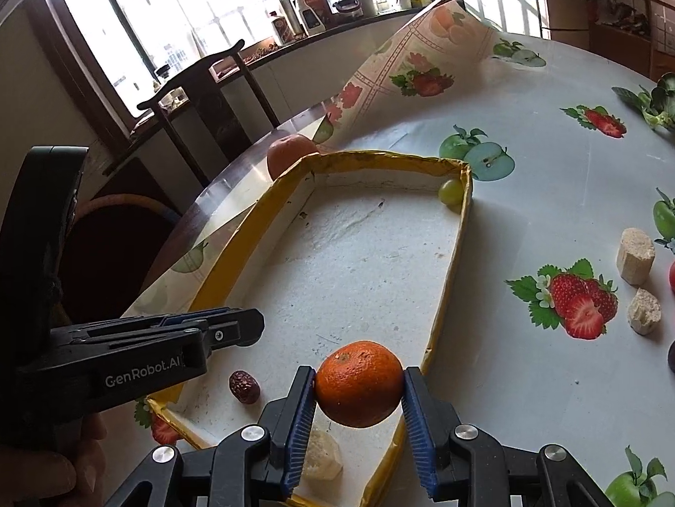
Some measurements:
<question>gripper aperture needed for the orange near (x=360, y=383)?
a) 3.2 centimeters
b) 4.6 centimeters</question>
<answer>a</answer>
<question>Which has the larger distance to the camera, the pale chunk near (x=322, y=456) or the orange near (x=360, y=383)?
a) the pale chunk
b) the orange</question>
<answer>a</answer>
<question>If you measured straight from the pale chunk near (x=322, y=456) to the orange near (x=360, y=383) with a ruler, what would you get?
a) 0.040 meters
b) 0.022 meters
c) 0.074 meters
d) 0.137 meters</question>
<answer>c</answer>
